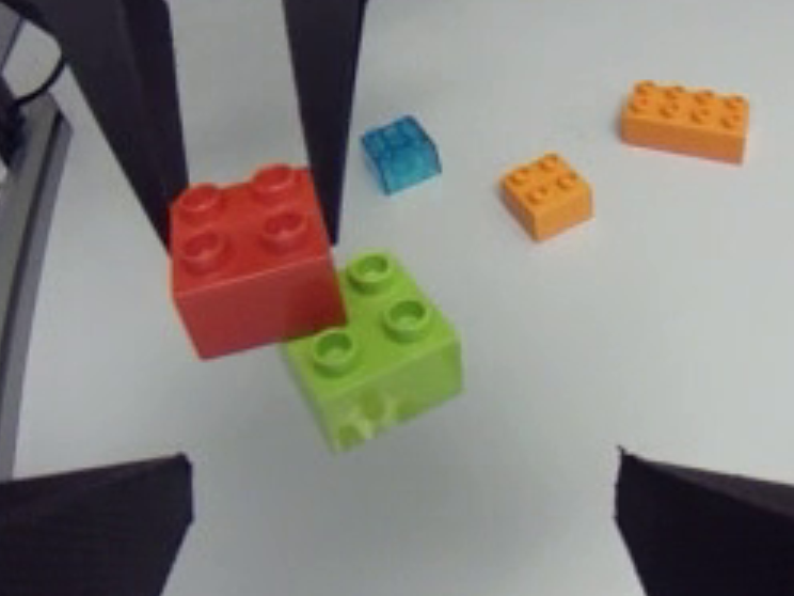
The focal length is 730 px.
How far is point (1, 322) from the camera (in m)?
0.335
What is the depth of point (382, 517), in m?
0.260
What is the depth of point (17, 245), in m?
0.373
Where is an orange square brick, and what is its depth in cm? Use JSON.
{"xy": [542, 193], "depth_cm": 32.4}
